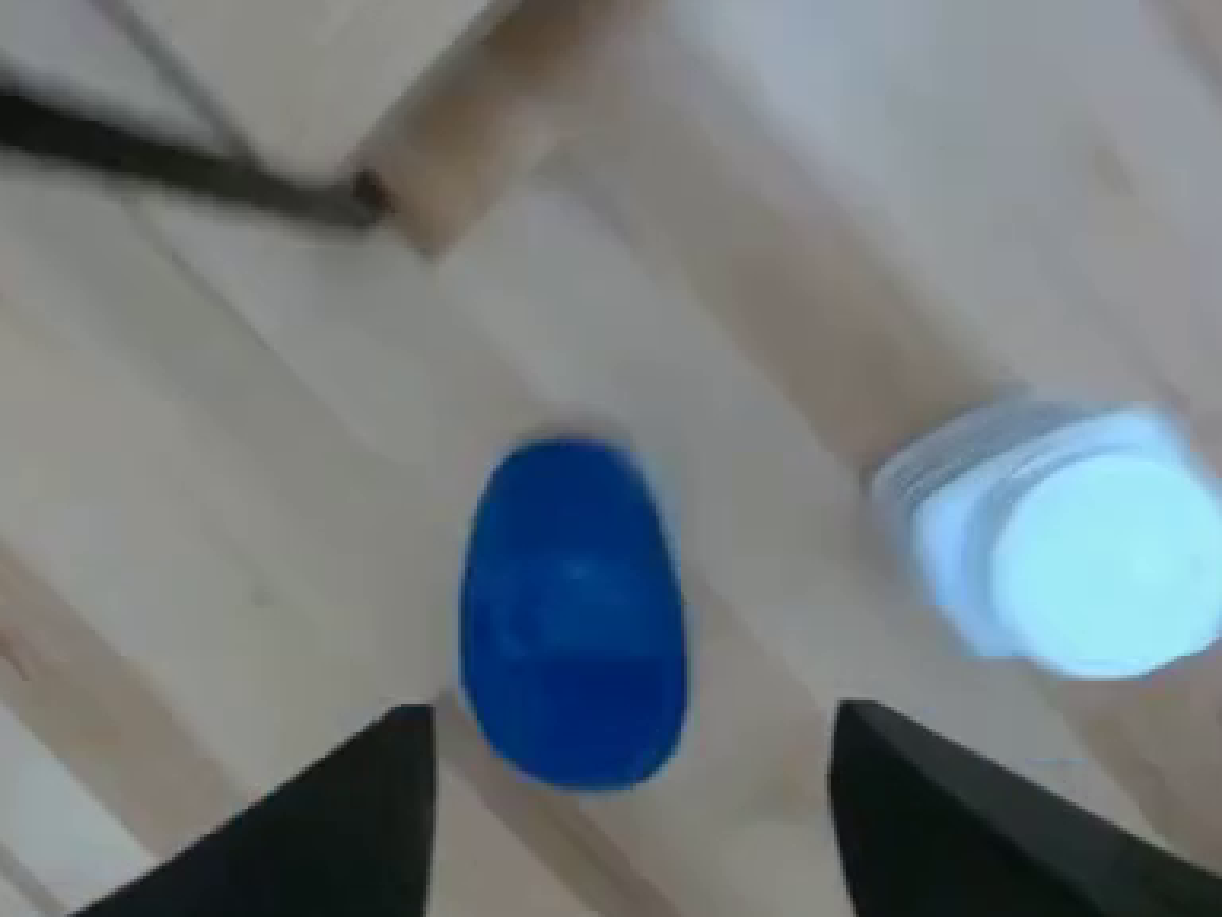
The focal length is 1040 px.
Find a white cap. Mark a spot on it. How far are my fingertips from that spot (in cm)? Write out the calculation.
Where the fingertips would meet: pixel (649, 745), depth ~ 10.9 cm
White cap: pixel (1112, 549), depth ~ 16.7 cm
Ahead = object depth - fingertip depth = 16.7 - 10.9 = 5.8 cm
Right of the fingertips ~ 8.1 cm
Down from the fingertips ~ -2.2 cm
Distance = sqrt(ahead**2 + right**2 + down**2) = sqrt(5.8**2 + 8.1**2 + (-2.2)**2) = 10.2 cm
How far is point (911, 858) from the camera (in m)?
0.086
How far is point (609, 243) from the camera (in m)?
0.248
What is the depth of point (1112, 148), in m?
0.228
